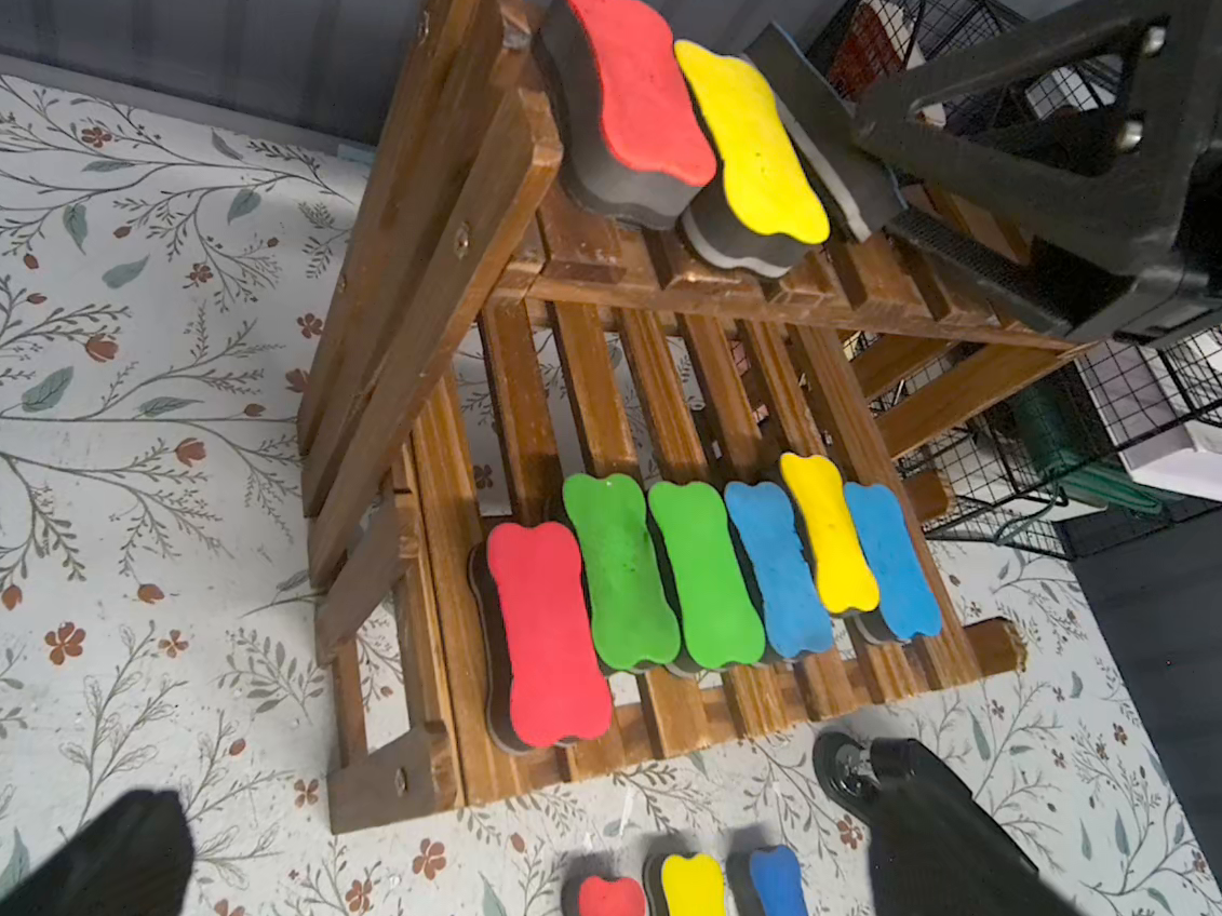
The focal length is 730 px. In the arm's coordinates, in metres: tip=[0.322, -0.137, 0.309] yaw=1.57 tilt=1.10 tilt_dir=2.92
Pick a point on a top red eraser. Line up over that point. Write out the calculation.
Top red eraser: at (644, 103)
Spot straight below the gripper: (262, 898)
Gap right in the picture ≈ 0.034 m
Gap up in the picture ≈ 0.155 m
Picture right, in the arm's axes = (cos(yaw), sin(yaw)) = (cos(1.57), sin(1.57)) = (0.001, 1.000)
Picture up, in the arm's axes = (-sin(yaw), cos(yaw)) = (-1.000, 0.001)
Move = gap right · picture right + gap up · picture up = 0.034 · (0.001, 1.000) + 0.155 · (-1.000, 0.001) = (-0.155, 0.034) m
Goal = tip + move = (0.322, -0.137) + (-0.155, 0.034) = (0.167, -0.103) m
Distance to move = √((-0.155)² + 0.034²) = 0.159 m
Lined up already (within 0.02 m)? 0.159 ≥ 0.02, so no
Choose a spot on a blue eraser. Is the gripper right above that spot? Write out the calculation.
Blue eraser: at (760, 503)
Spot straight below the gripper: (262, 898)
Gap right in the picture ≈ 0.163 m
Gap up in the picture ≈ 0.131 m
Picture right, in the arm's axes = (cos(yaw), sin(yaw)) = (cos(1.57), sin(1.57)) = (0.001, 1.000)
Picture up, in the arm's axes = (-sin(yaw), cos(yaw)) = (-1.000, 0.001)
Move = gap right · picture right + gap up · picture up = 0.163 · (0.001, 1.000) + 0.131 · (-1.000, 0.001) = (-0.131, 0.163) m
Goal = tip + move = (0.322, -0.137) + (-0.131, 0.163) = (0.191, 0.026) m
Distance to move = √((-0.131)² + 0.163²) = 0.209 m
Lined up (within 0.02 m)? 0.209 ≥ 0.02, so no
